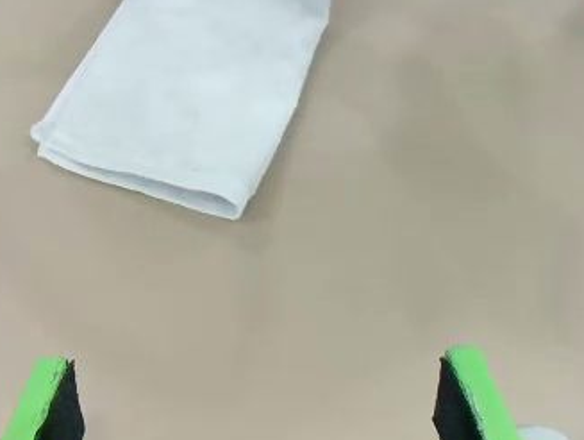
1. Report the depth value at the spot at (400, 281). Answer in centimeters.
Around 45.3 cm.
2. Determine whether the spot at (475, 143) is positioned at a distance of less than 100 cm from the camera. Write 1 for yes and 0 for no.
1
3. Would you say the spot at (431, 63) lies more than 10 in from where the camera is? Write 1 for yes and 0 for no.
1
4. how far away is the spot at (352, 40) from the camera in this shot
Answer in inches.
Close to 21.1 in.
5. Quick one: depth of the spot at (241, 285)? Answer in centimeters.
It's about 44.1 cm away.
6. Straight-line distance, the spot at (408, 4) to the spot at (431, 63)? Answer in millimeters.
The distance is about 68 mm.
